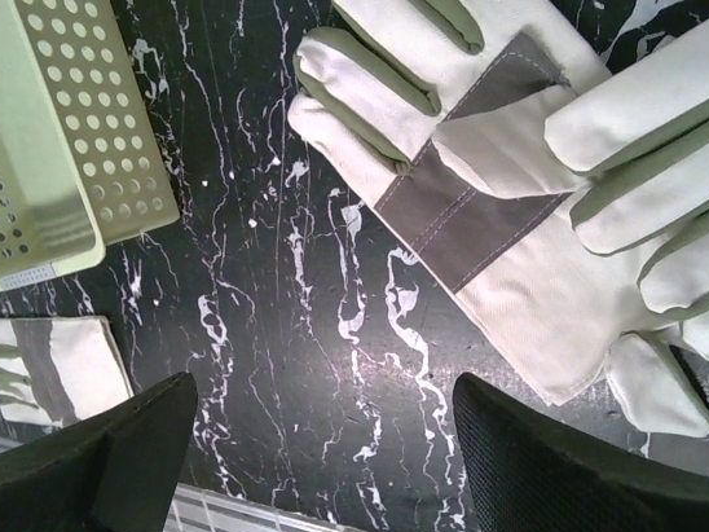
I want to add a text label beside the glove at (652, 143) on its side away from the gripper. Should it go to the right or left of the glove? right
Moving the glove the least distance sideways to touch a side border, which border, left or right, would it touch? right
